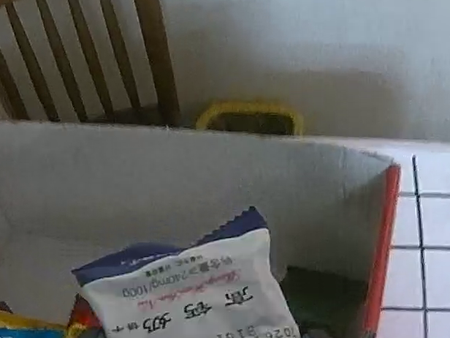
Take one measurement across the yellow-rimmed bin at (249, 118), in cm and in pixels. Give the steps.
Physical size ≈ 22.2 cm
Edge pixels: (200, 114), (301, 119)
Size in pixels = sqrt((301 - 200)^2 + (119 - 114)^2) = 101 px
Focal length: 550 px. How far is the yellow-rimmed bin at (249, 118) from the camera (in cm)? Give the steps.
Depth = focal length * physical size / size in pixels = 550 * 22.2 / 101 = 120.9 cm
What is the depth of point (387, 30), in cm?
103.0
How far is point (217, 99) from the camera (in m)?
1.23
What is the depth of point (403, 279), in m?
0.33
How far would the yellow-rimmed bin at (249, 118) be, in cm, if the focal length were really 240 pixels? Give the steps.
Depth = focal length * physical size / size in pixels = 240 * 22.2 / 101 = 52.8 cm
